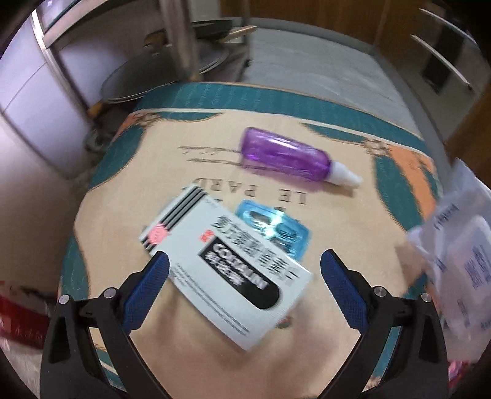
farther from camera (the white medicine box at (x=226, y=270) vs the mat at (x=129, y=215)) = The mat.
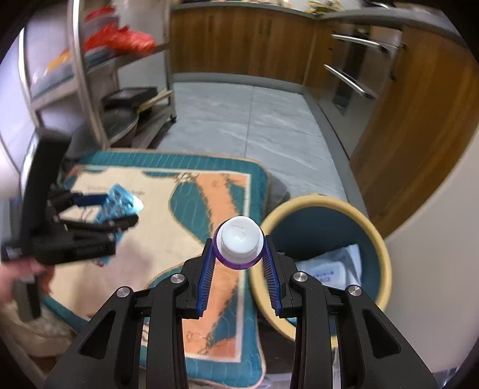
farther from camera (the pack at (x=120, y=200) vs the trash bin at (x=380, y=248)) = The trash bin.
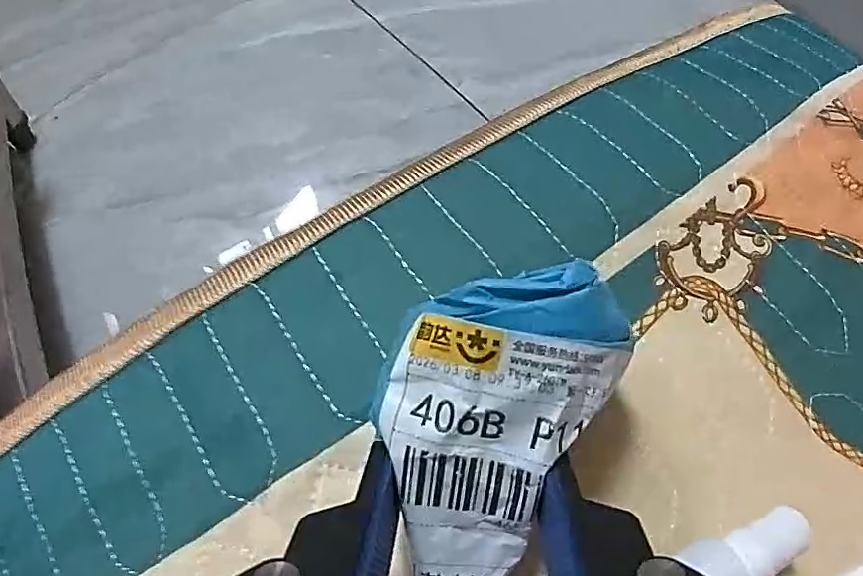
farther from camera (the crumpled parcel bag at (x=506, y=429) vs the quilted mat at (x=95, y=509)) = The quilted mat.
